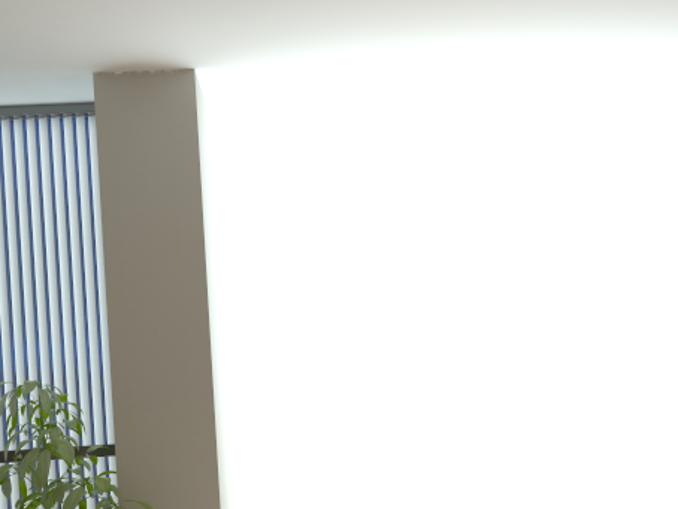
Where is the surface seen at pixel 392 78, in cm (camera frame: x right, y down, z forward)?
(35, -113, 861)

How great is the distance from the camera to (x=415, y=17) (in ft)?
23.4

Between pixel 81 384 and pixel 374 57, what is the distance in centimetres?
294

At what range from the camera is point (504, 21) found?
732 cm

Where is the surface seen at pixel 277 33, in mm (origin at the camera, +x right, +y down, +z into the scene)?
(-333, -1197, 7345)

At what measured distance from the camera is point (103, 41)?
733cm

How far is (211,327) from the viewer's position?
809 cm

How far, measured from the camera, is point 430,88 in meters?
8.99

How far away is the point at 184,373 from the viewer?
791 centimetres

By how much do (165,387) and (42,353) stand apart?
1.33 m

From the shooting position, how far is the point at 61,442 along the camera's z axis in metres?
7.44

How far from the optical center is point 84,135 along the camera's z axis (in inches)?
353

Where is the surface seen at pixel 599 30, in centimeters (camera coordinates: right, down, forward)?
(150, -128, 762)

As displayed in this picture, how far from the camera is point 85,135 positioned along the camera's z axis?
29.6 feet
